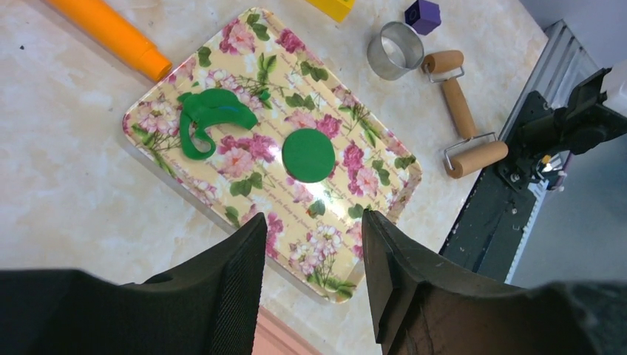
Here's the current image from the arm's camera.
**Distance of pixel (502,250) from the lens? Measure in mm. Tell me briefly.**
It's 475 mm away.

**I'd like the distance from the camera to pixel (118,157). Measure in mm. Tell me briefly.**
297 mm from the camera.

**Find the difference in distance from the camera, the floral mat located at (347,148) versus the dough located at (210,119). Measure in mm. Tell me briefly.**
The floral mat located at (347,148) is farther by 72 mm.

**What's the z-distance of the neat round green wrapper located at (308,154) from the camera? Measure in mm. Tell me briefly.**
Estimated at 366 mm.

**How far into the scene is the orange rolling pin located at (112,30), counting from the camera? Measure in mm. Tell me briefly.**
Around 286 mm.

**What distance is pixel (41,227) from the camera at? Measure in mm. Tell me briefly.**
Close to 266 mm.

**How far from the camera would you say the wooden roller located at (461,111) is? Measure in mm. Tell me briefly.**
It's 463 mm away.

**From this vantage point, how far off is pixel (137,88)? Measure in mm. Tell me briefly.**
313 mm.

